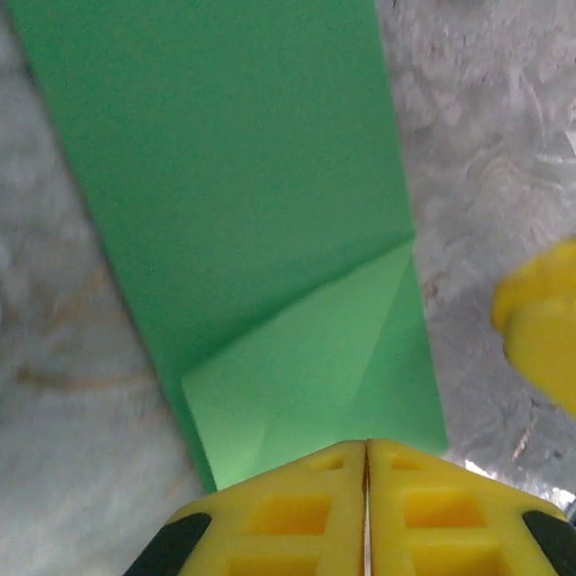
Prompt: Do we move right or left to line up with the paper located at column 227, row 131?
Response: Left

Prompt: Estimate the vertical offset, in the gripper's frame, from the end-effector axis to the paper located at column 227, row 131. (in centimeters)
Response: 5.5cm up

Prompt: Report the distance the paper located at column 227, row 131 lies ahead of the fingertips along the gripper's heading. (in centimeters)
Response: Approximately 6.4cm

